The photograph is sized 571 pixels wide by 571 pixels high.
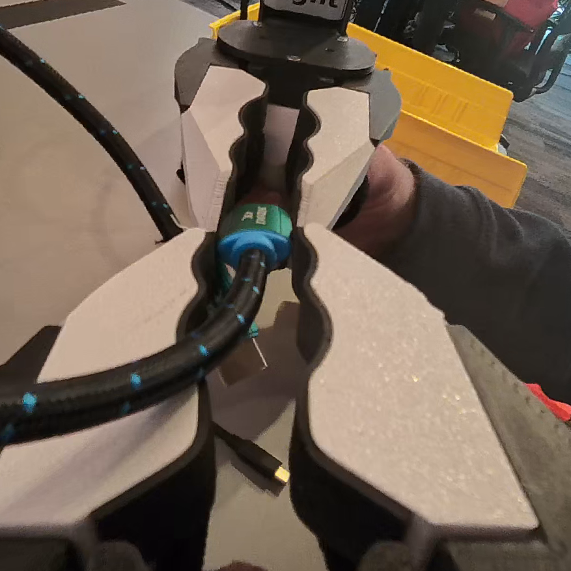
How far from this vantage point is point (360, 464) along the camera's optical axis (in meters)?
0.070

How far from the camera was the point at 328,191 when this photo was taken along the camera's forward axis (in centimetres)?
16.6

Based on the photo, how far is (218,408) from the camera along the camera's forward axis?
28.4cm

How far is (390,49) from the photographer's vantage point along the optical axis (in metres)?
0.580

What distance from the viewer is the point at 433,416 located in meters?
0.078

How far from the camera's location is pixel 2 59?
47.9 centimetres

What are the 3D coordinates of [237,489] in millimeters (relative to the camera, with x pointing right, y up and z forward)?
(-25, -98, 254)

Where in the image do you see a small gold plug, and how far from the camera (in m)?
[260, 459], 0.262 m

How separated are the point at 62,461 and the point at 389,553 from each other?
4.3 centimetres

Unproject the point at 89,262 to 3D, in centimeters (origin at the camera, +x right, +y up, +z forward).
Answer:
(-12.7, 1.5, 32.7)

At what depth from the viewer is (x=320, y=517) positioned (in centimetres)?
7.4

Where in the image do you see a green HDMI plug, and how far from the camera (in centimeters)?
[253, 219], 13.4 centimeters

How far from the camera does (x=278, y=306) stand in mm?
359
